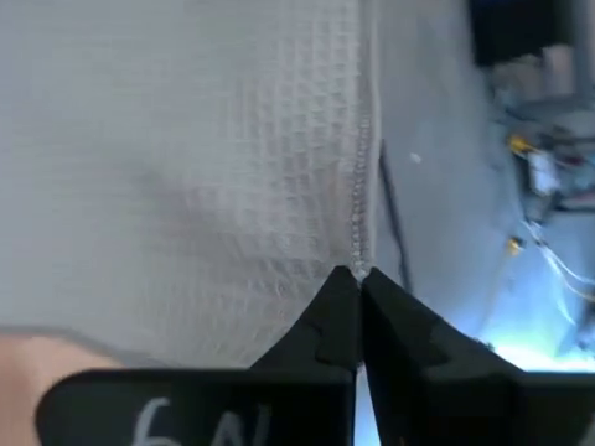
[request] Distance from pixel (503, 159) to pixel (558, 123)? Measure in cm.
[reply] 37.7
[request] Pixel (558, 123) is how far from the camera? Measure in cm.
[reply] 245.2
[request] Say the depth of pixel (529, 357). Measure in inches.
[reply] 111.5
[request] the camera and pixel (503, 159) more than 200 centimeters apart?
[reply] Yes
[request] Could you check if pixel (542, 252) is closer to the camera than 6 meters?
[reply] Yes
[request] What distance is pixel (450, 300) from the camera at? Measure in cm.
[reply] 221.4
